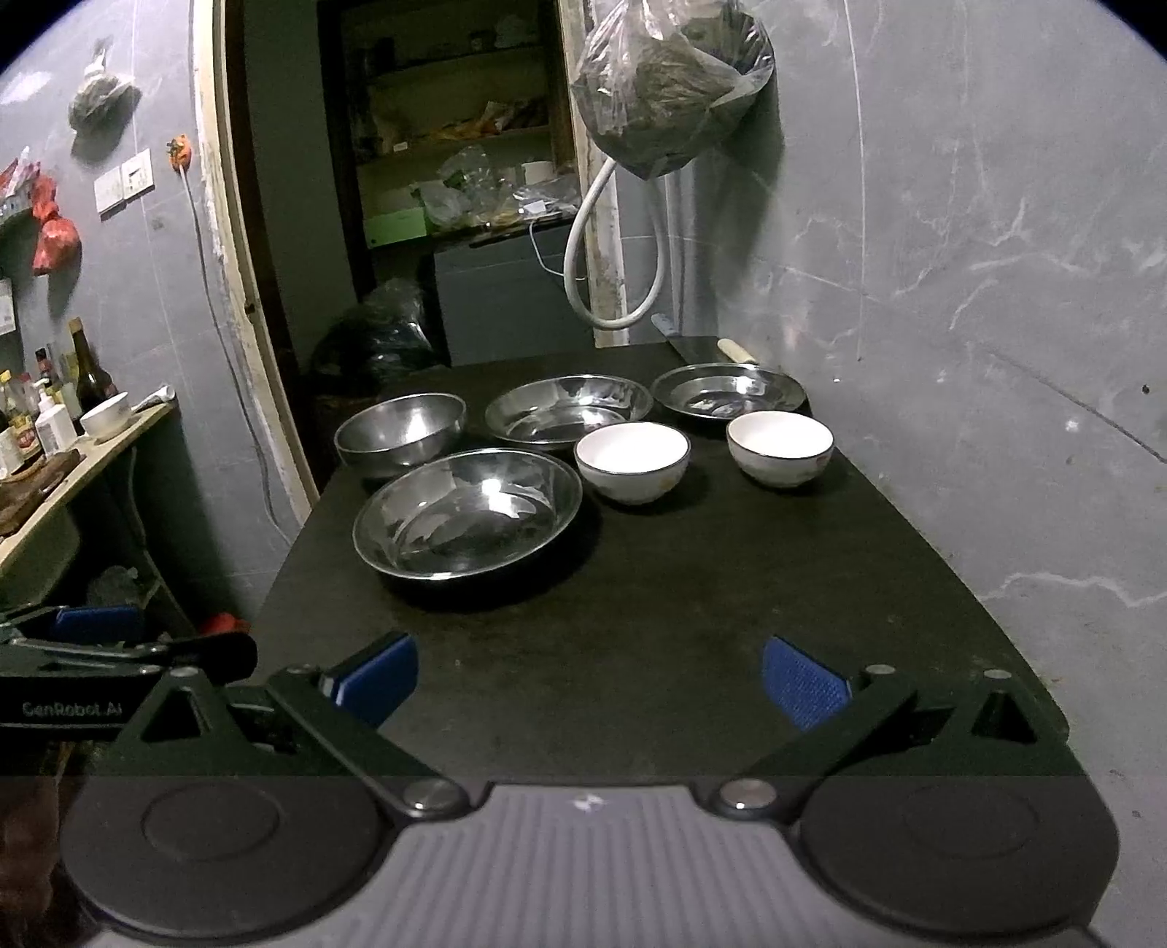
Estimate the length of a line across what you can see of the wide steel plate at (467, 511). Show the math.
Real span ≈ 16.4 cm
Opposite edges: (353, 544), (582, 487)
Apparent span = √((582 − 353)² + (544 − 487)²) = 236 px
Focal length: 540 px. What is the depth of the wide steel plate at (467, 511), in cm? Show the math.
Depth = focal length × real span / apparent span = 540 × 16.4 / 236 = 37.5 cm
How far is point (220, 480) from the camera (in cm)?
102.2
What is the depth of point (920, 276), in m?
0.296
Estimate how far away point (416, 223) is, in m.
1.813
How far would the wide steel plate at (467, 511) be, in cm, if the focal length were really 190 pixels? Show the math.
Depth = focal length × real span / apparent span = 190 × 16.4 / 236 = 13.2 cm
